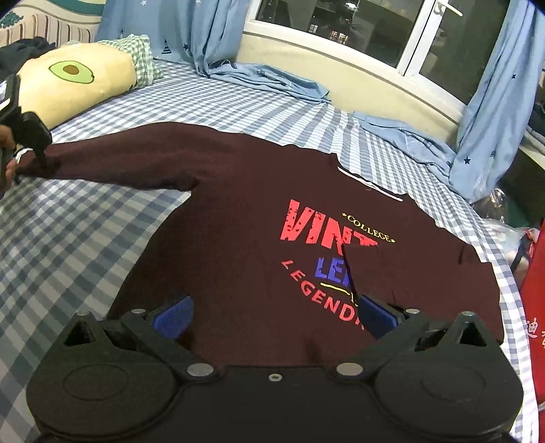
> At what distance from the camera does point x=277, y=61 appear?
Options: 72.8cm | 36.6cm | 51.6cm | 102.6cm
102.6cm
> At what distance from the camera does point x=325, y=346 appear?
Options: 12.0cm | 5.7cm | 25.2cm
25.2cm
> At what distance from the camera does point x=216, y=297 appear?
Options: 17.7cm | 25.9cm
25.9cm
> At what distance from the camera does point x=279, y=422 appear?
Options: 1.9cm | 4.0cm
4.0cm
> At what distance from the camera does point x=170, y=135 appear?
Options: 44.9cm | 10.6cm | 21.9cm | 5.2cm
44.9cm
